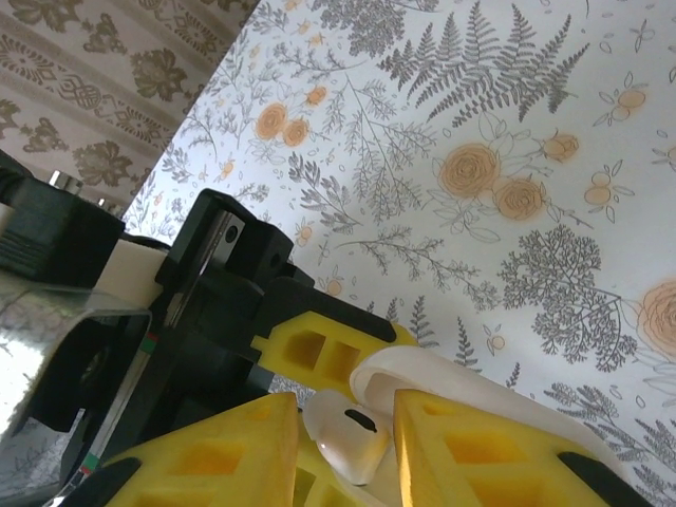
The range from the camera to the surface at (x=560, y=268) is 0.236 m.
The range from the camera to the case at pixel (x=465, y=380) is 0.086 m.
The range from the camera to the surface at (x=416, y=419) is 0.075 m.
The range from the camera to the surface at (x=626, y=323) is 0.213 m.
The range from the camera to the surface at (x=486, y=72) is 0.296 m.
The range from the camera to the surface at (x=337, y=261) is 0.323 m.
